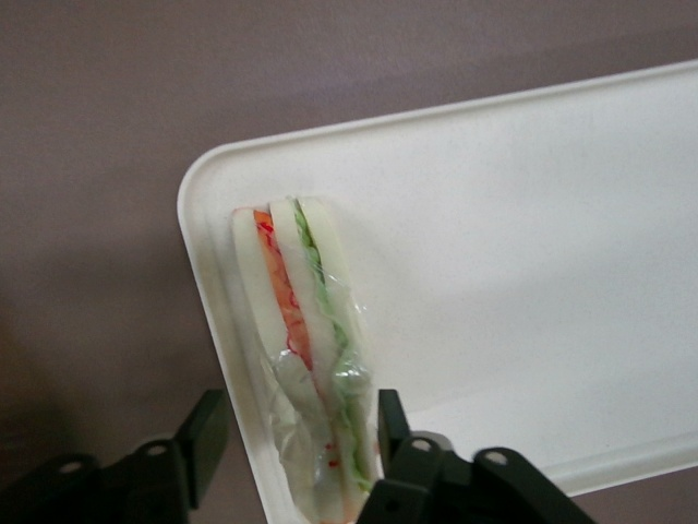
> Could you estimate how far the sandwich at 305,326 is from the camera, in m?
About 0.180m from the camera.
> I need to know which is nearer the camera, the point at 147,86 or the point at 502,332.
I'd say the point at 147,86.
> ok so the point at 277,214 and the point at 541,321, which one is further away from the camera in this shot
The point at 541,321 lies farther out.
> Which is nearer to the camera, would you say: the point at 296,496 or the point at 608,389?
Looks like the point at 296,496.
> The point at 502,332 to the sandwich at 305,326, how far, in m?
approx 0.143m
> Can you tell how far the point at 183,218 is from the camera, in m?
0.223m from the camera.
